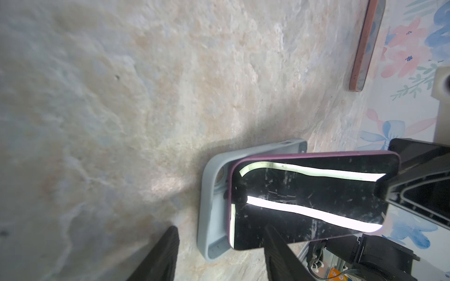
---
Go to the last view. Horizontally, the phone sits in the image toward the right.
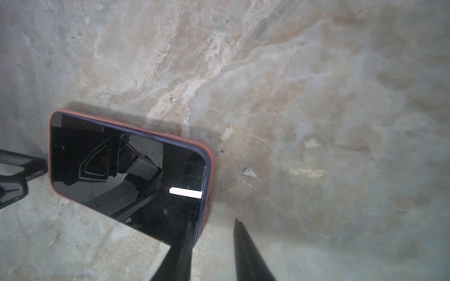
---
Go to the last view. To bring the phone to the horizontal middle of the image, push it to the right.
